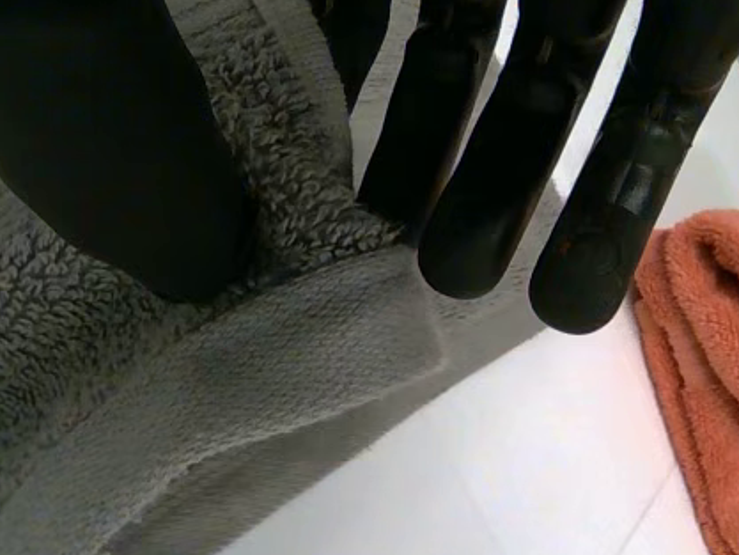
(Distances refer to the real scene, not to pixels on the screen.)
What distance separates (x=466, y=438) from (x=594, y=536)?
0.234 ft

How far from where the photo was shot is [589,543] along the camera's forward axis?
0.837 feet

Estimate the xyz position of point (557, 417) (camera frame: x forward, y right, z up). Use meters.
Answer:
(0.269, 0.073, -0.054)

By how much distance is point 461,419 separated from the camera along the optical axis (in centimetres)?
23.5

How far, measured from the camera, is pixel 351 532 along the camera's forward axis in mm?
193

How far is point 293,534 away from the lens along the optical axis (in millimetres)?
182

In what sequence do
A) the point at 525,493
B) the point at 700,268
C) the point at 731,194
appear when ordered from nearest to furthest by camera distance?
the point at 525,493, the point at 700,268, the point at 731,194

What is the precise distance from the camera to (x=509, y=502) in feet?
0.78

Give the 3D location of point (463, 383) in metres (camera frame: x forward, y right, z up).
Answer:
(0.242, 0.033, -0.037)

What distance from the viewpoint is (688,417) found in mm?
306

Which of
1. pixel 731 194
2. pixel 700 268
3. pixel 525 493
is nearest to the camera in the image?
pixel 525 493

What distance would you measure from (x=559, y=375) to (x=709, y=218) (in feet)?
0.31

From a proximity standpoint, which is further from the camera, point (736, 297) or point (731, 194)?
point (731, 194)

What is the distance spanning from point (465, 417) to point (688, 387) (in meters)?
0.13

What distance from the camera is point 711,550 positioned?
0.981ft

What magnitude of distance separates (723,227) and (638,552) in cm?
13.7

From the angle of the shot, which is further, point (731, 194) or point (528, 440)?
point (731, 194)

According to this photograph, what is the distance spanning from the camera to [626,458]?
0.947ft

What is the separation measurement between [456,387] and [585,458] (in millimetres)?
72

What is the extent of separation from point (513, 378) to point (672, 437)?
10.4 cm

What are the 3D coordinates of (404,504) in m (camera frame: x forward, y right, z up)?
(0.208, 0.011, -0.069)

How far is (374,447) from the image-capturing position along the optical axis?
0.682 feet
